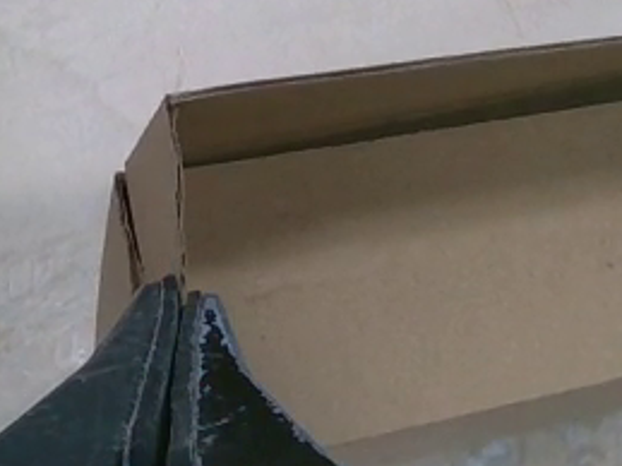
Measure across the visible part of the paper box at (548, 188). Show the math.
True size: about 6.9 cm
Endpoints: (530, 50), (575, 391)
Apparent size = sqrt((575 - 530)^2 + (391 - 50)^2) = 344 px
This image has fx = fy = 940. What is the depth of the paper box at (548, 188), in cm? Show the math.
Distance = focal length * true size / apparent size = 940 * 6.9 / 344 = 18.9 cm
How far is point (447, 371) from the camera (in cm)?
18.1
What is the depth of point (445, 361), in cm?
18.1
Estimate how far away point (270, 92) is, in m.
0.175
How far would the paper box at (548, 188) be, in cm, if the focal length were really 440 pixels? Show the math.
Distance = focal length * true size / apparent size = 440 * 6.9 / 344 = 8.8 cm
